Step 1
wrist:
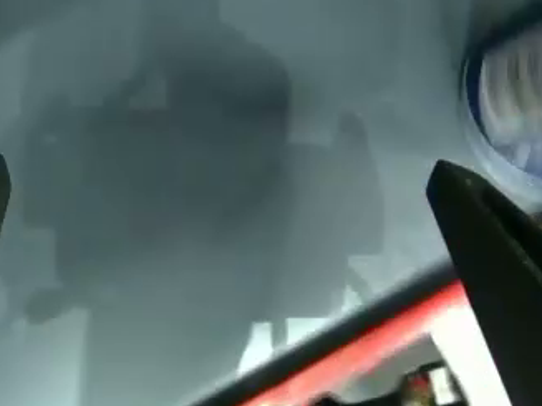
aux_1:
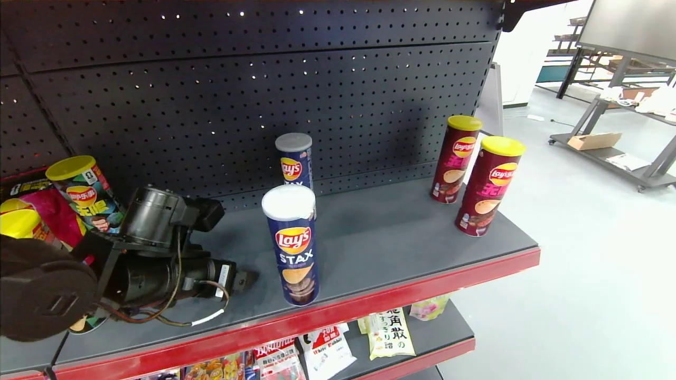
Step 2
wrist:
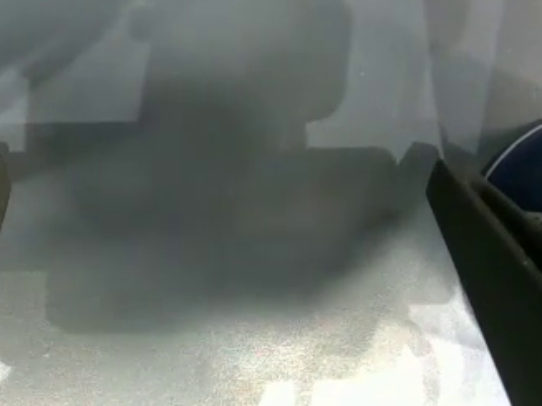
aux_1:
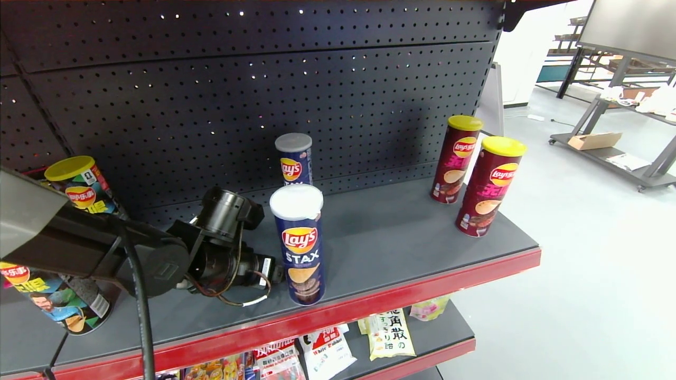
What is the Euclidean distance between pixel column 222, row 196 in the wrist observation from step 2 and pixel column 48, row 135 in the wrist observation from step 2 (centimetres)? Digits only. 4.5
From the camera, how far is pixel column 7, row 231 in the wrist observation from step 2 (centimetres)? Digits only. 12.3
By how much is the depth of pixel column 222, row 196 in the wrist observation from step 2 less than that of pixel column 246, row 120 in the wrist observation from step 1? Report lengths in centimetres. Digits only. 5.1
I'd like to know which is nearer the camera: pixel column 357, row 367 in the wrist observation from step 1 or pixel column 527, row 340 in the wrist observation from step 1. pixel column 527, row 340 in the wrist observation from step 1
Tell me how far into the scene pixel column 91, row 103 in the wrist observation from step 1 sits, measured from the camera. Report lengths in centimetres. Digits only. 17.7
